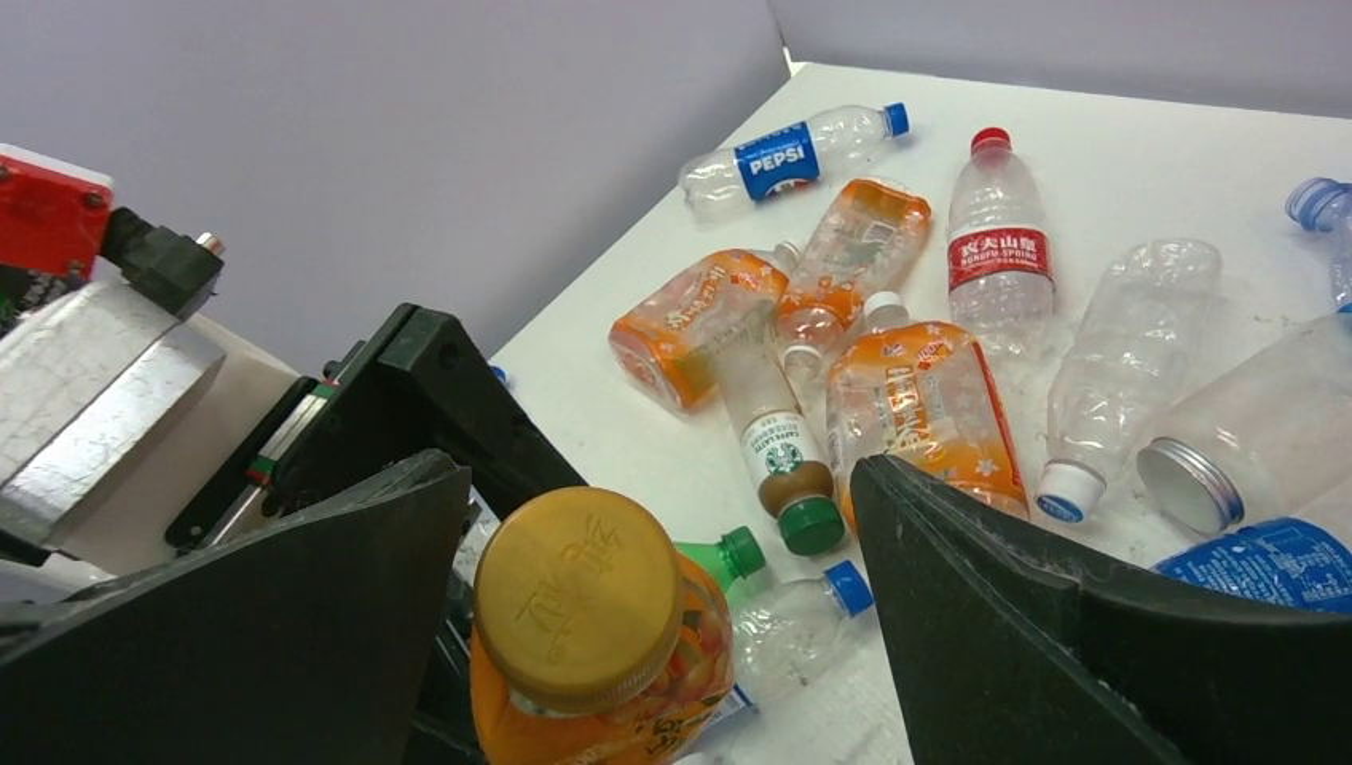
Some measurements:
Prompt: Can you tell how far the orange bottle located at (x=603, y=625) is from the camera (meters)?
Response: Depth: 0.124m.

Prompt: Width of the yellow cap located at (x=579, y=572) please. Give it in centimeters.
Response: 3.7cm wide.

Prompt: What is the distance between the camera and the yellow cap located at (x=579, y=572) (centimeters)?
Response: Approximately 12.8cm.

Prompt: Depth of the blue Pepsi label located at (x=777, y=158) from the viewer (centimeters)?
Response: The camera is 68.9cm from the blue Pepsi label located at (x=777, y=158).

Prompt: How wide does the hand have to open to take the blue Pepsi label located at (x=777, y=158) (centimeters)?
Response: roughly 7.3cm

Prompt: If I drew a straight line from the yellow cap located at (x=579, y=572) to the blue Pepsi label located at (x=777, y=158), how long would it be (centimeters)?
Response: Looks like 63.0cm.

